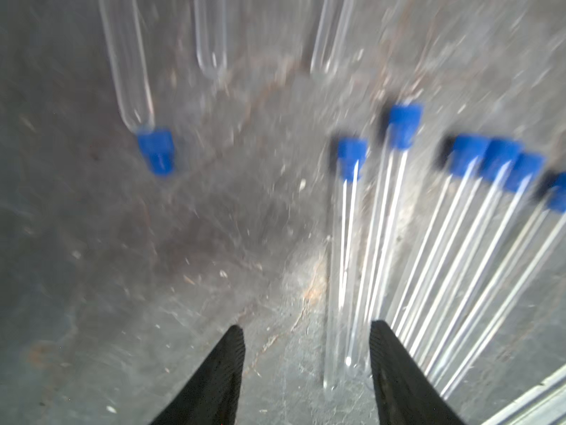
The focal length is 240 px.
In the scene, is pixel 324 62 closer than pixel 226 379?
No

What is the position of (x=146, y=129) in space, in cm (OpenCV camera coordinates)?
(-7.2, -4.2, 13.3)

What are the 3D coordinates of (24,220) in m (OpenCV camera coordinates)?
(-0.146, 0.004, 0.150)

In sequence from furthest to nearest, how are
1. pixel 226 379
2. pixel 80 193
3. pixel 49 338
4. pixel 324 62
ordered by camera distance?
pixel 49 338 → pixel 80 193 → pixel 324 62 → pixel 226 379

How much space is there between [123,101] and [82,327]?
134mm

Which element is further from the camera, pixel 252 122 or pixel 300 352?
pixel 300 352

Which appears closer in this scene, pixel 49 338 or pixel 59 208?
pixel 59 208

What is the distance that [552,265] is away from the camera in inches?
5.47

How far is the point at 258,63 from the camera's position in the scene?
0.123 m

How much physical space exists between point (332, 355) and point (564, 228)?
0.167 m

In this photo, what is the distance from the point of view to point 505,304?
14.7 cm

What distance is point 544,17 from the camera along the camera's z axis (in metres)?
0.110

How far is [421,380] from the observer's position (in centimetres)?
6.4

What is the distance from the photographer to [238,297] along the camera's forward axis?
0.154 meters

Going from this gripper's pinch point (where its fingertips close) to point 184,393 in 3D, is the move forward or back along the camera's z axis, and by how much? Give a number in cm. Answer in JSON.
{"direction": "back", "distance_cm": 2.8}

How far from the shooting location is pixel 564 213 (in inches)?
5.16

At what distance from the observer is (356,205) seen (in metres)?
0.137

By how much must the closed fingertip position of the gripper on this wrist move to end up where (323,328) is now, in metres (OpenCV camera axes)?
(0.019, 0.024, 0.061)

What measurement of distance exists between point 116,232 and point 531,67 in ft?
0.818

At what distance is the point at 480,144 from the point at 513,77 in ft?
0.139

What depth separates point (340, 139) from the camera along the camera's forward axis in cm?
12.9

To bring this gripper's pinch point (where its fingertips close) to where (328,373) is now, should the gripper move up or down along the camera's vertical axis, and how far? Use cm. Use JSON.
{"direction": "down", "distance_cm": 5.7}

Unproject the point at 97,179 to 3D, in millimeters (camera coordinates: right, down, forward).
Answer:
(-102, -18, 142)

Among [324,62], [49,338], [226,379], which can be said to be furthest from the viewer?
[49,338]

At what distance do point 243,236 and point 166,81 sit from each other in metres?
0.087

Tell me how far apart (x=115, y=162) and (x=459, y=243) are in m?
0.207

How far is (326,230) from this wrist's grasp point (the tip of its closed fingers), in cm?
6.2
